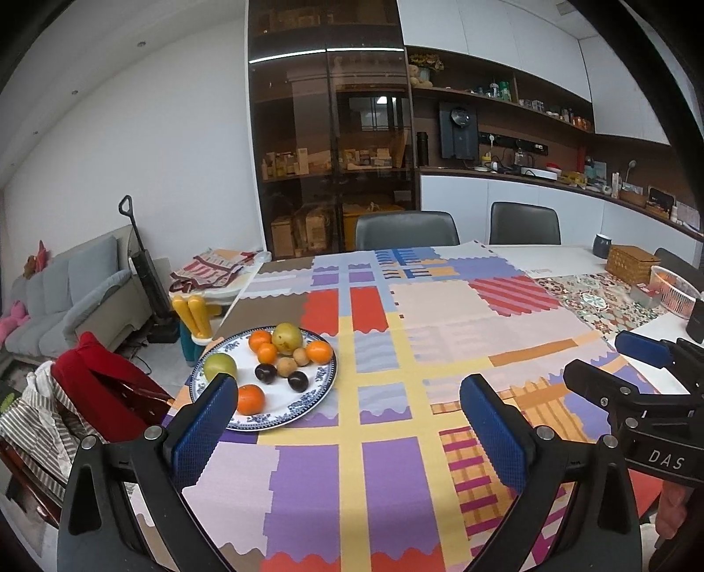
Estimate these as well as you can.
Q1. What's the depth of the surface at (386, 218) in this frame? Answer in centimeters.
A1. 87.0 centimetres

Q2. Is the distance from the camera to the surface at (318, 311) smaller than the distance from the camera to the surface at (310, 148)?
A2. Yes

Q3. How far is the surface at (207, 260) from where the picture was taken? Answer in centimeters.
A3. 151.2 centimetres

